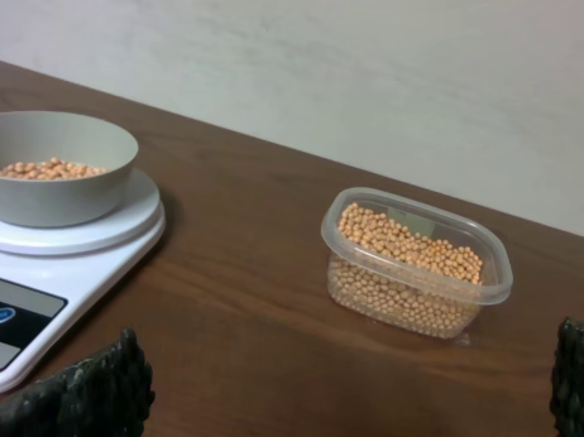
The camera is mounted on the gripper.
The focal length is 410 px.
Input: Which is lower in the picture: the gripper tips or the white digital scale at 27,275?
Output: The gripper tips.
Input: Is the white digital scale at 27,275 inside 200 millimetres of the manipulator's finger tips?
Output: No.
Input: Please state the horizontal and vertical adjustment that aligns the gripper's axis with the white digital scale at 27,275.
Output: 211 millimetres left, 72 millimetres down.
